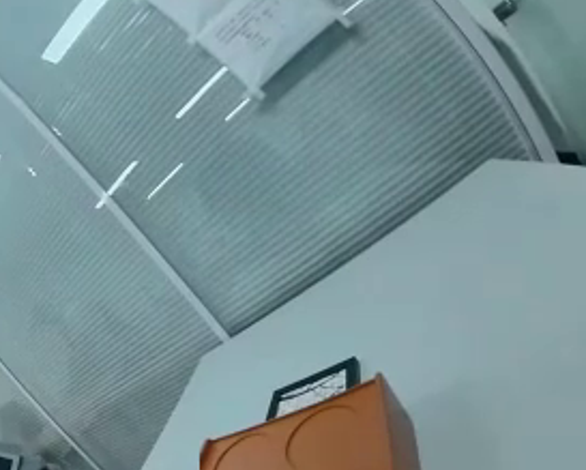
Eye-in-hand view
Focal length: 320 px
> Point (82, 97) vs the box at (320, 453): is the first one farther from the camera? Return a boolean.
True
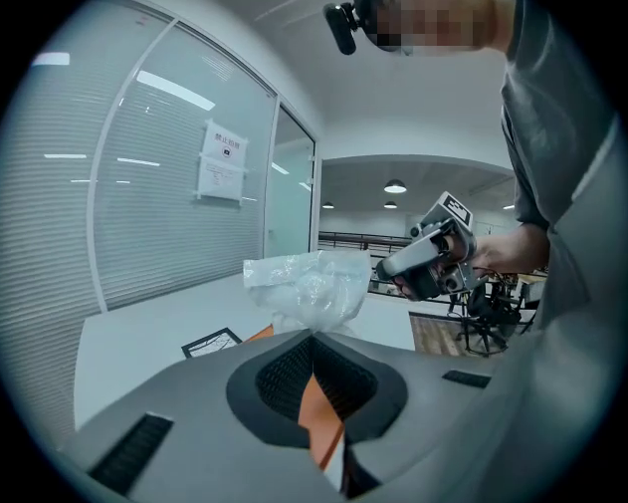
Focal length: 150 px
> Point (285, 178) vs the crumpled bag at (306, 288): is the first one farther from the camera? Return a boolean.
True
